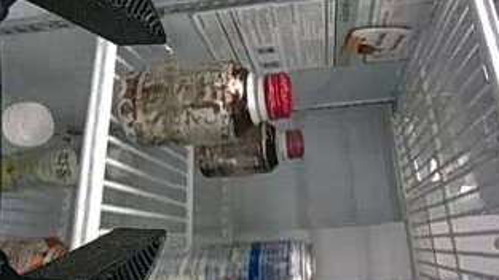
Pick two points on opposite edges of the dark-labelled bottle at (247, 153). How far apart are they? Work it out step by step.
Physical size: about 12.8 cm
Edge pixels: (202, 170), (302, 134)
Size in pixels = sqrt((302 - 202)^2 + (170 - 134)^2) = 106 px
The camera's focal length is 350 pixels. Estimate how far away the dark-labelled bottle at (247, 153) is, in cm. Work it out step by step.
Depth = focal length * physical size / size in pixels = 350 * 12.8 / 106 = 42.3 cm
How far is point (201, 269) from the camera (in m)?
0.245
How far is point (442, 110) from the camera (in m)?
0.349
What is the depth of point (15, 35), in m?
0.341
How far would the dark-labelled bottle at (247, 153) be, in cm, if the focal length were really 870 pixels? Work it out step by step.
Depth = focal length * physical size / size in pixels = 870 * 12.8 / 106 = 105.1 cm
